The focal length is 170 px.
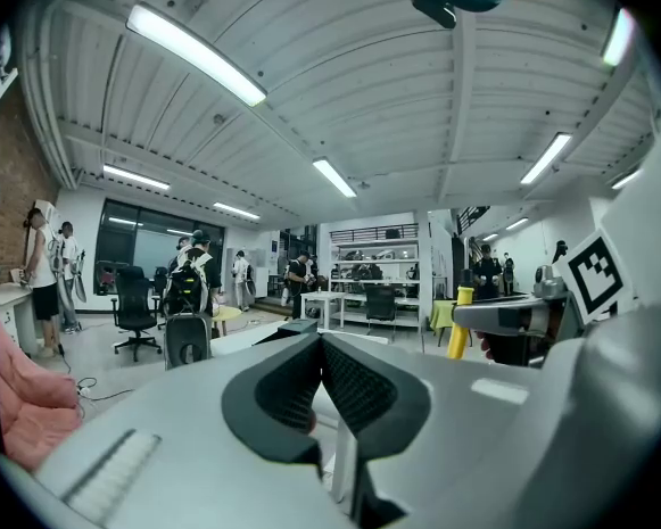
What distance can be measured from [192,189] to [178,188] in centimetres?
37.3

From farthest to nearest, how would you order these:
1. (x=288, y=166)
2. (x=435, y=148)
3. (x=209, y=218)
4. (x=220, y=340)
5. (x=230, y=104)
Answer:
(x=209, y=218) > (x=288, y=166) > (x=435, y=148) > (x=230, y=104) > (x=220, y=340)

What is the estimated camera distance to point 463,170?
232.7 centimetres

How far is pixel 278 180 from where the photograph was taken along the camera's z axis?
2995 mm

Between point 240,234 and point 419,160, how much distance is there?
5.277 metres

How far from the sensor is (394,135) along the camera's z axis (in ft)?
6.018

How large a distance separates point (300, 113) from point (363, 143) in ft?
3.114

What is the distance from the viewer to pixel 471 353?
2087 mm

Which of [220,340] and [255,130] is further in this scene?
[255,130]

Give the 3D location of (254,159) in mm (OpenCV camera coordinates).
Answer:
(-1202, -1655, 2293)

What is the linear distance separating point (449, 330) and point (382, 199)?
324.3 centimetres

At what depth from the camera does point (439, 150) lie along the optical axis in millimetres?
1992

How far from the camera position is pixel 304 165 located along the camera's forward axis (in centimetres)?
254.6

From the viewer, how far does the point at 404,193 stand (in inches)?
138.43

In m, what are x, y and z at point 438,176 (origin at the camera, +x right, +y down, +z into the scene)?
(2.041, -1.605, 2.694)

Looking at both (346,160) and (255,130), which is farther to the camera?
(346,160)

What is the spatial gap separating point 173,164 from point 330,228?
5600 millimetres

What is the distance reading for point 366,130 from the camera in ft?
5.808

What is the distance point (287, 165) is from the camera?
2.523m

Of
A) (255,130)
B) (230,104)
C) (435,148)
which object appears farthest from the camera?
(435,148)

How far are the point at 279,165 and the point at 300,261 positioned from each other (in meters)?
1.830

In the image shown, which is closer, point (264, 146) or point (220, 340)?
point (220, 340)

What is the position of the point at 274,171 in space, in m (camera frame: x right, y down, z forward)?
(-0.975, -1.640, 2.678)
